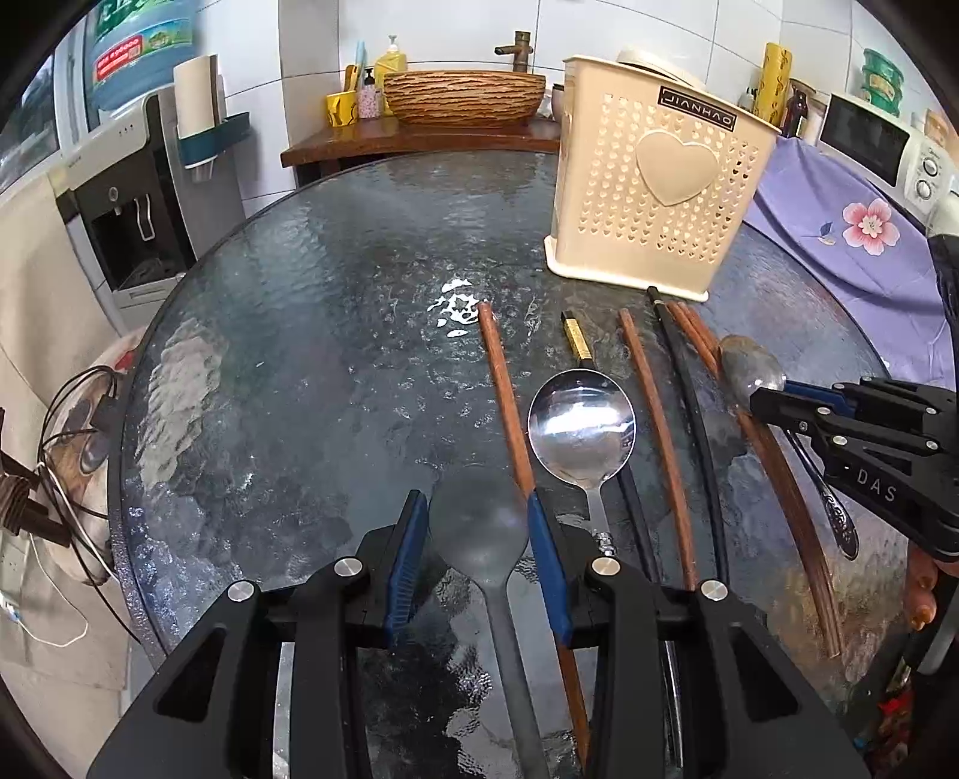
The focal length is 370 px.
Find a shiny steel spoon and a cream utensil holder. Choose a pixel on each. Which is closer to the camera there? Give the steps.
Shiny steel spoon: at (581, 425), depth: about 14.2 cm
Cream utensil holder: at (660, 163), depth: about 16.5 cm
Compare the depths: 14.2 < 16.5
Answer: shiny steel spoon
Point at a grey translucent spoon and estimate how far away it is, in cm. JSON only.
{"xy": [478, 507], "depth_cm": 13.6}
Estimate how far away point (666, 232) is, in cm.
20.3
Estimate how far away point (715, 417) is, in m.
0.173
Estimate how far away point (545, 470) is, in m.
0.150
